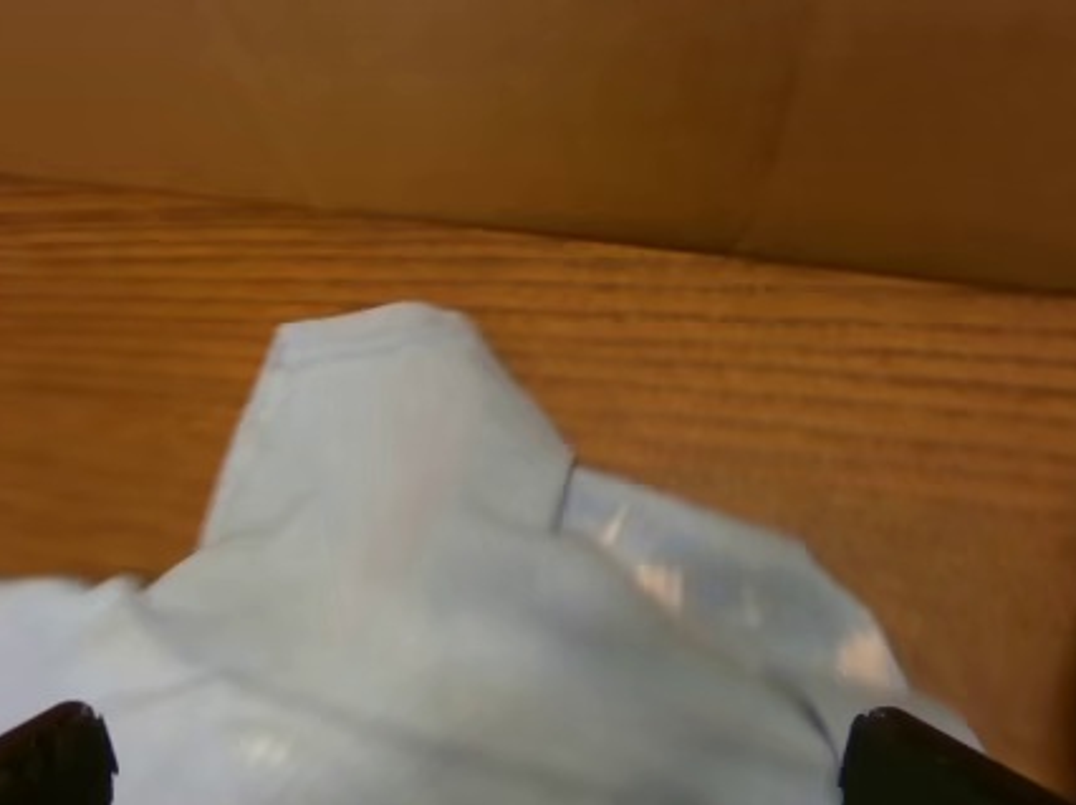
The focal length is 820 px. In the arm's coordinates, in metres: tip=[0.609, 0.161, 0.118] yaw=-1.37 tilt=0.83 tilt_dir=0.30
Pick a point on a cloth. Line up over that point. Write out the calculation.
Cloth: pixel (486, 682)
Where the gripper would land: (523, 772)
Gap right in the image ≈ -0.009 m
Gap up in the image ≈ 0.021 m
Image right, in the arm's axes = (cos(yaw), sin(yaw)) = (cos(-1.37), sin(-1.37)) = (0.199, -0.980)
Image up, in the arm's axes = (-sin(yaw), cos(yaw)) = (0.980, 0.199)
Move = gap right × image right + gap up × image up = -0.009 × (0.199, -0.980) + 0.021 × (0.980, 0.199) = (0.019, 0.013) m
Goal = tip + move = (0.609, 0.161) + (0.019, 0.013) = (0.628, 0.174) m
Length of the move = √(0.019² + 0.013²) = 0.023 m
Lined up to begin with (within 0.02 m)? 0.023 ≥ 0.02, so no
